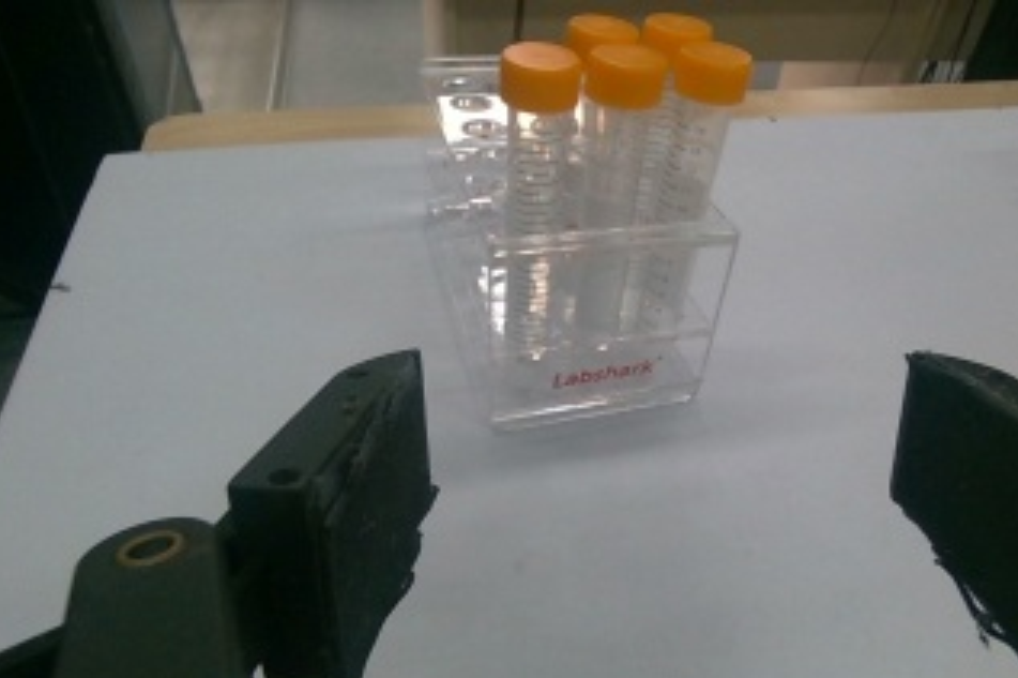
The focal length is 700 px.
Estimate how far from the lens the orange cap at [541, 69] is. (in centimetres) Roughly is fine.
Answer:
It's 17 cm away.
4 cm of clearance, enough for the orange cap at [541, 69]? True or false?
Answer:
True.
